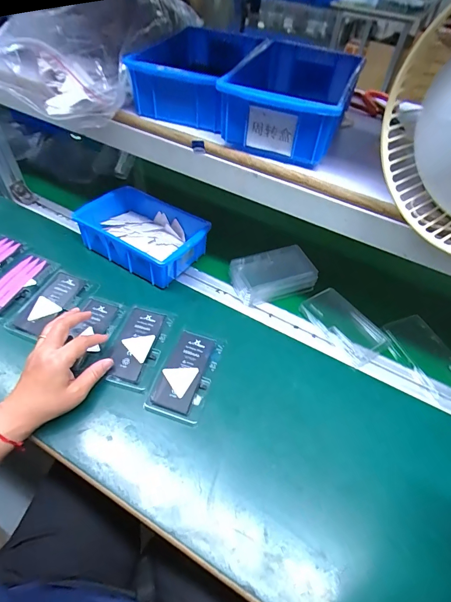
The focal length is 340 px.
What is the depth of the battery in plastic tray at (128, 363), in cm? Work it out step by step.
Endpoints: (151, 310), (122, 385)
Real size ≈ 11.4 cm
Size in pixels = √((151 - 122)² + (385 - 310)²) = 80 px
Depth = focal length · real size / size in pixels = 340 · 11.4 / 80 = 48.5 cm
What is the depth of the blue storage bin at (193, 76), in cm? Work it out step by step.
Endpoints: (125, 56), (246, 56)
Real size ≈ 16.2 cm
Size in pixels = 246 - 125 = 121 px
Depth = focal length · real size / size in pixels = 340 · 16.2 / 121 = 45.5 cm
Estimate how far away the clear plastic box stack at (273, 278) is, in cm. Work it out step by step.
Endpoints: (232, 286), (314, 265)
Real size ≈ 14.1 cm
Size in pixels = √((314 - 232)² + (286 - 265)²) = 85 px
Depth = focal length · real size / size in pixels = 340 · 14.1 / 85 = 56.4 cm
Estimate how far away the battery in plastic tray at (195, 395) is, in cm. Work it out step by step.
Endpoints: (198, 334), (169, 417)
Real size ≈ 11.9 cm
Size in pixels = √((198 - 169)² + (417 - 334)²) = 88 px
Depth = focal length · real size / size in pixels = 340 · 11.9 / 88 = 46.0 cm
